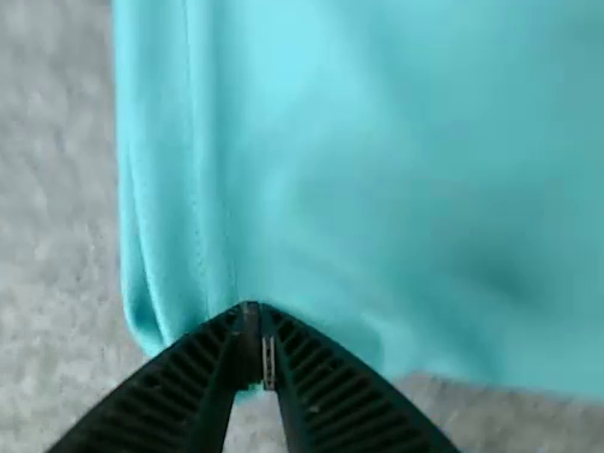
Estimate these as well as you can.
### Estimate depth: pixel (x=473, y=435).
The distance from the camera to pixel (x=473, y=435) comes out to 6.4in.

### depth of the turquoise shirt near (x=416, y=128)
The turquoise shirt near (x=416, y=128) is at a depth of 4.9in.

### Please tell me whether pixel (x=446, y=164) or pixel (x=88, y=351) is farther from the camera.
Between pixel (x=446, y=164) and pixel (x=88, y=351), the one lying at greater depth is pixel (x=88, y=351).

### Can you tell how far pixel (x=503, y=217) is from the camera?
Measured from the camera, pixel (x=503, y=217) is 5.1in away.

### Check: pixel (x=152, y=266) nearer than 4in to camera? Reply YES or NO.
NO

### Is pixel (x=68, y=32) less than 1.9in away from where the picture was taken? Reply YES or NO.
NO

### what depth is pixel (x=270, y=213) at
The distance between the lens and pixel (x=270, y=213) is 5.1in.

